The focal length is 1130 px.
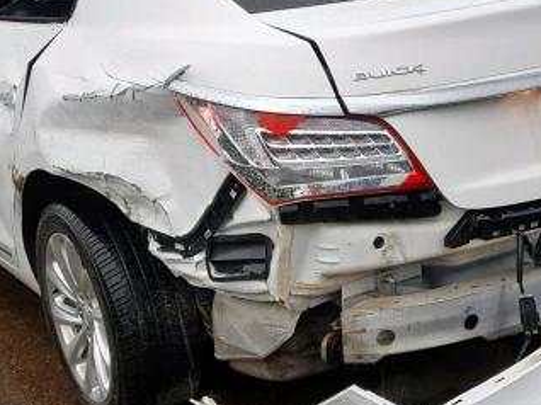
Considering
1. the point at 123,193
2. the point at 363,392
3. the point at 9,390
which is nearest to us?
the point at 363,392

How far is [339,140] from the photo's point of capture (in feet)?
8.48

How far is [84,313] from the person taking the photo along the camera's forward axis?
3.50m

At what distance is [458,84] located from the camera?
2.64 m

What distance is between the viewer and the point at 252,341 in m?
2.85

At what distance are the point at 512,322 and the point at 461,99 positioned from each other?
0.57 meters

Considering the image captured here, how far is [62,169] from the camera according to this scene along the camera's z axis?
330 cm

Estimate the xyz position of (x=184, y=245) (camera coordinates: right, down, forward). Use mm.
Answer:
(-218, 110, 2863)

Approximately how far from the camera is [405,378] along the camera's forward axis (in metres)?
3.11

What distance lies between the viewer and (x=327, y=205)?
2.58 meters

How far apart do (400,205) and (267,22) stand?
59cm

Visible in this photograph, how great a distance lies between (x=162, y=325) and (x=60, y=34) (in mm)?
964

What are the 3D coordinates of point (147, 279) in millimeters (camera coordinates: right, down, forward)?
(-346, 217, 3173)

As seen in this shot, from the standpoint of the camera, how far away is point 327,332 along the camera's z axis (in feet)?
9.12

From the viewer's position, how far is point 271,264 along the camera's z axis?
105 inches

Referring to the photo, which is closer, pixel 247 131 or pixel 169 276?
pixel 247 131

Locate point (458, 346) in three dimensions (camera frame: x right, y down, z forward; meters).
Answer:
(0.51, 0.39, 3.04)

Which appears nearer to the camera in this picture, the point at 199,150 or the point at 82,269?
the point at 199,150

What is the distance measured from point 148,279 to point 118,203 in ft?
0.80

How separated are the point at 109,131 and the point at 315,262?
79 centimetres

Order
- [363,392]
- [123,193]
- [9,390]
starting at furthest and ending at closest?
[9,390], [123,193], [363,392]

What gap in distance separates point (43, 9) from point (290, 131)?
1578 millimetres

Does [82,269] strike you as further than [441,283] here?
Yes
